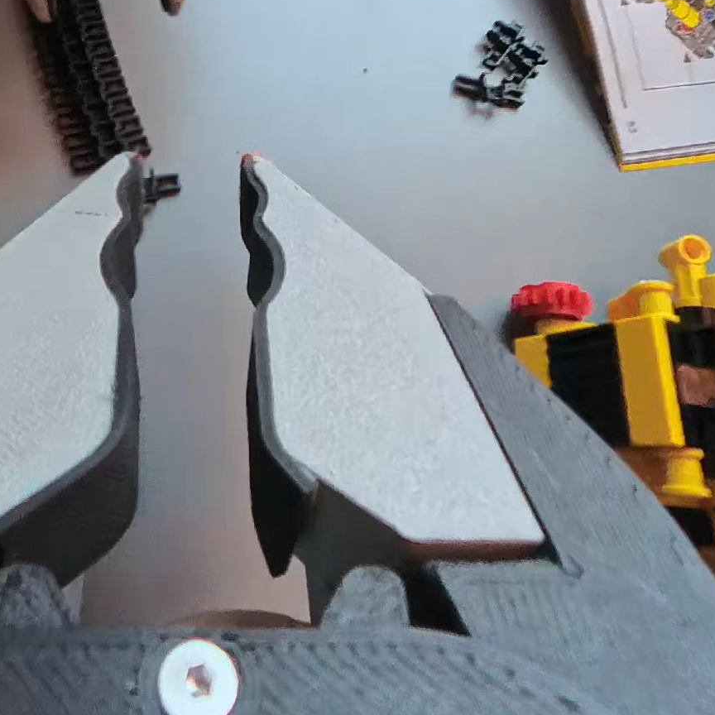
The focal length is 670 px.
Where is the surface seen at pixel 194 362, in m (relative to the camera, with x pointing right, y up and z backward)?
(-0.040, -0.001, -0.158)

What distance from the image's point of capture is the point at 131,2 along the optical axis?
169 mm

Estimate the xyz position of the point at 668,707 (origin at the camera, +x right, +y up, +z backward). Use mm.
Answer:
(22, -26, -66)

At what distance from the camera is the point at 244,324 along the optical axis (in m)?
0.165

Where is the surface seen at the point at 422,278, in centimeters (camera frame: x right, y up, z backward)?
(1.5, 2.2, -18.5)

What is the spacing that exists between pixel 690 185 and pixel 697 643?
183 mm

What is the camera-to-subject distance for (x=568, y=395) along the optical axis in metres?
0.160

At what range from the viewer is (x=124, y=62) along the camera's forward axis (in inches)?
6.49

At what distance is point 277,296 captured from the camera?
9.5 centimetres

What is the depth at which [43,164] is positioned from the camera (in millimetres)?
152

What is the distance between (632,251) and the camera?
0.686 ft

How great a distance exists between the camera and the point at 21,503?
6.4 cm

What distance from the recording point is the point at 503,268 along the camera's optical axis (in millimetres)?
194
